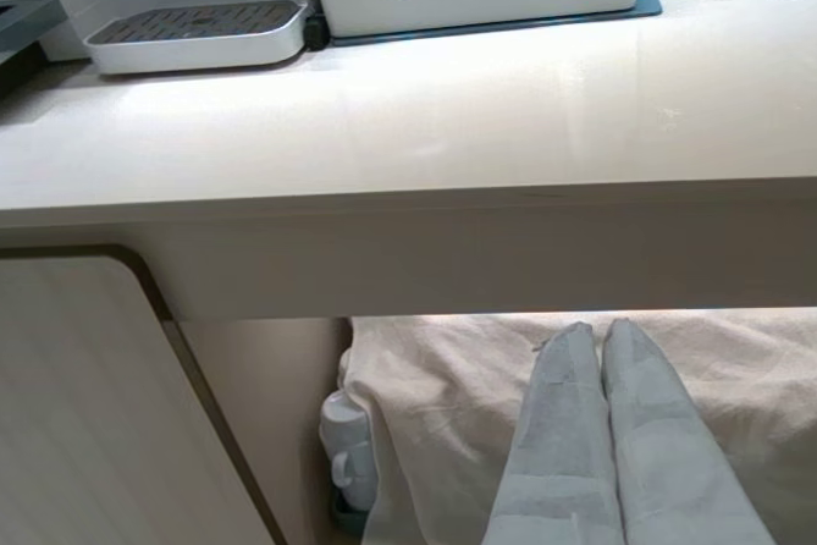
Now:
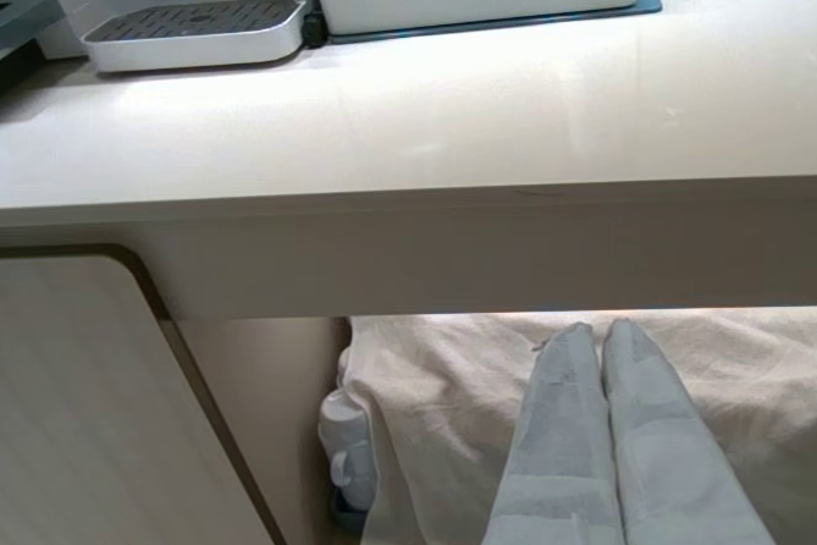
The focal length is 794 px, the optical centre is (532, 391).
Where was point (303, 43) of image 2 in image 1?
[305, 45]
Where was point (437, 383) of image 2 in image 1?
[438, 384]
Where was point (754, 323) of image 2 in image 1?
[752, 324]
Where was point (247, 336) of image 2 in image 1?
[248, 337]
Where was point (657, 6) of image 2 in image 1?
[657, 9]
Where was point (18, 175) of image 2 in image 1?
[22, 176]
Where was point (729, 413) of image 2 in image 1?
[728, 414]
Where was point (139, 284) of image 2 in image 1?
[142, 284]
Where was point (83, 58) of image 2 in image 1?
[86, 60]
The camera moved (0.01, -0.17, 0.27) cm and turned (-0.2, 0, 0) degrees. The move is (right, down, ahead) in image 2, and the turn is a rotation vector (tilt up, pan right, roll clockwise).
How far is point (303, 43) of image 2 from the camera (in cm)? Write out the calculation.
Match in image 1: (305, 45)
Lens distortion: small
Without the rotation = (305, 45) rotated by (0.2, 0, 0) degrees = (305, 42)
Disparity in x = 305 - 303 = 2 px, too small to triangulate
Depth ~ 69.9 cm
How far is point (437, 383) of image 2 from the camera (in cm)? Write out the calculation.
Match in image 1: (438, 384)
Lens distortion: small
Without the rotation = (438, 384) rotated by (0.2, 0, 0) degrees = (438, 381)
Disparity in y = 381 - 383 = -2 px, too small to triangulate
Depth ~ 82.2 cm
